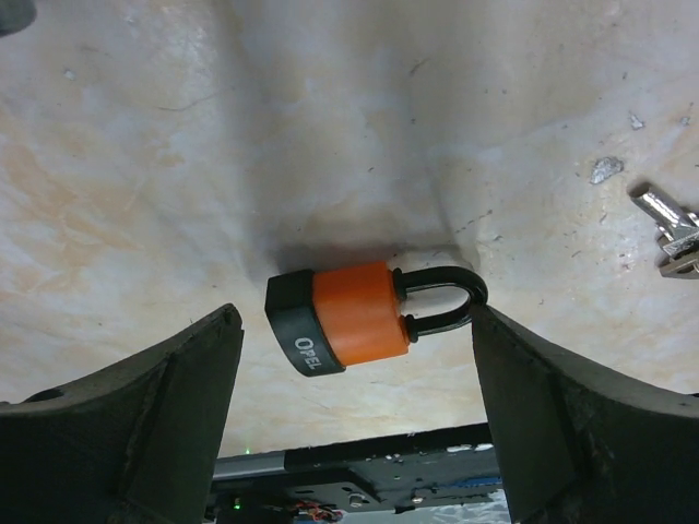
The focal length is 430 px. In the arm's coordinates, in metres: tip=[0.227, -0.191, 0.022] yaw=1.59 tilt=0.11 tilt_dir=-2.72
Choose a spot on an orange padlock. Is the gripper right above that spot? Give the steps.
Orange padlock: at (339, 319)
Spot straight below the gripper: (357, 317)
Offset right in the picture ≈ -0.005 m
Offset up in the picture ≈ 0.010 m
Picture right, in the arm's axes = (cos(yaw), sin(yaw)) = (cos(1.59), sin(1.59)) = (-0.019, 1.000)
Picture up, in the arm's axes = (-sin(yaw), cos(yaw)) = (-1.000, -0.019)
Move = offset right × picture right + offset up × picture up = -0.005 × (-0.019, 1.000) + 0.010 × (-1.000, -0.019) = (-0.010, -0.005) m
New position = tip + move = (0.227, -0.191) + (-0.010, -0.005) = (0.217, -0.196) m
Distance to move = √((-0.010)² + (-0.005)²) = 0.011 m
Lined up (within 0.02 m)? 0.011 < 0.02, so yes
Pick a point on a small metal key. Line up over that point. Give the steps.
Small metal key: at (678, 224)
Spot straight below the gripper: (357, 317)
Offset right in the picture ≈ 0.097 m
Offset up in the picture ≈ 0.035 m
Picture right, in the arm's axes = (cos(yaw), sin(yaw)) = (cos(1.59), sin(1.59)) = (-0.019, 1.000)
Picture up, in the arm's axes = (-sin(yaw), cos(yaw)) = (-1.000, -0.019)
Move = offset right × picture right + offset up × picture up = 0.097 × (-0.019, 1.000) + 0.035 × (-1.000, -0.019) = (-0.037, 0.096) m
New position = tip + move = (0.227, -0.191) + (-0.037, 0.096) = (0.190, -0.095) m
Distance to move = √((-0.037)² + 0.096²) = 0.103 m
Lined up to begin with (within 0.02 m)? 0.103 ≥ 0.02, so no
